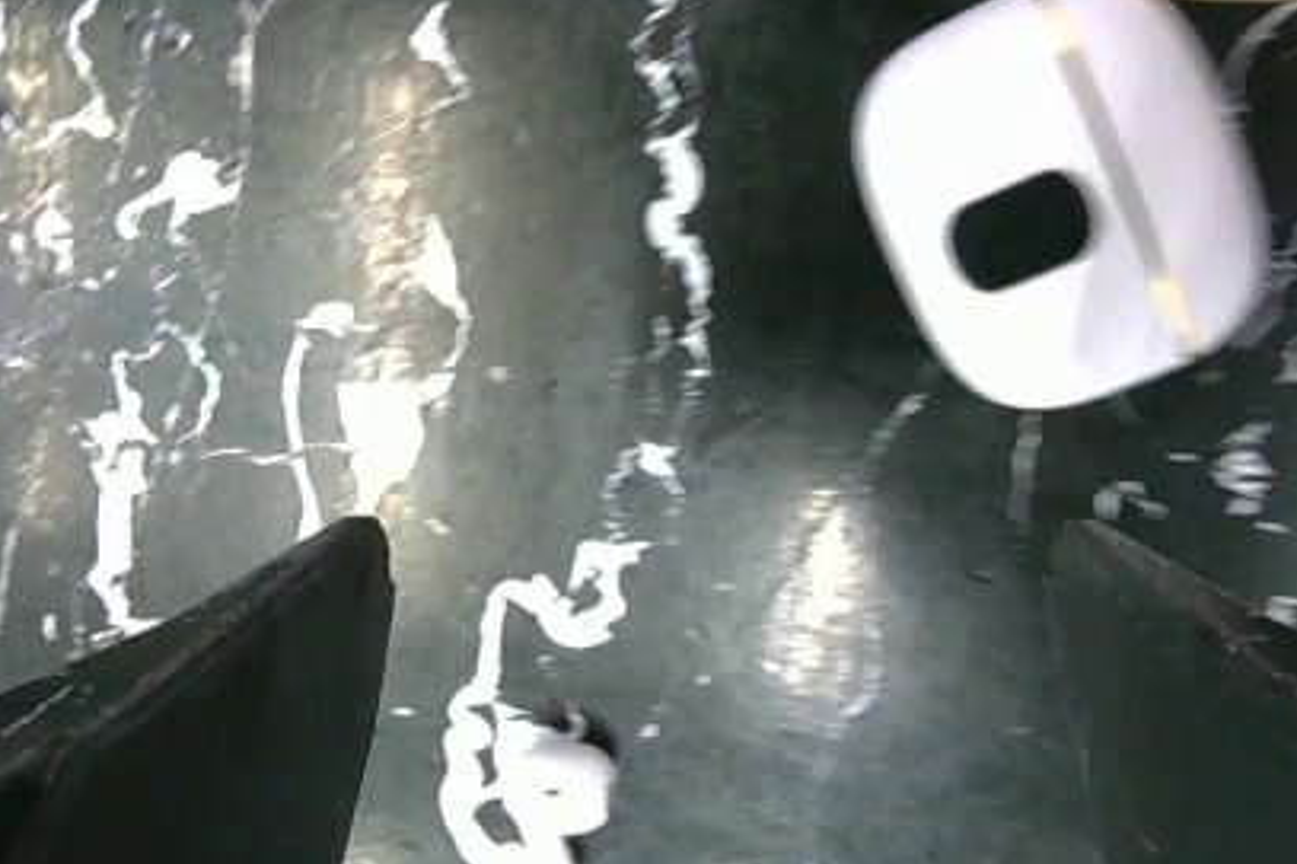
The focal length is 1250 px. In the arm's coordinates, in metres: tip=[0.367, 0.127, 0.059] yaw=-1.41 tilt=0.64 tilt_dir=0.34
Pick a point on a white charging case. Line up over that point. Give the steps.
White charging case: pixel (1075, 78)
Going straight down, the gripper lands at: (752, 435)
Gap right in the image ≈ 0.042 m
Gap up in the image ≈ 0.054 m
Image right, in the arm's axes = (cos(yaw), sin(yaw)) = (cos(-1.41), sin(-1.41)) = (0.160, -0.987)
Image up, in the arm's axes = (-sin(yaw), cos(yaw)) = (0.987, 0.160)
Move = gap right × image right + gap up × image up = 0.042 × (0.160, -0.987) + 0.054 × (0.987, 0.160) = (0.060, -0.033) m
Goal = tip + move = (0.367, 0.127) + (0.060, -0.033) = (0.427, 0.094) m
Distance to move = √(0.060² + (-0.033)²) = 0.068 m
Lined up already (within 0.02 m)? 0.068 ≥ 0.02, so no
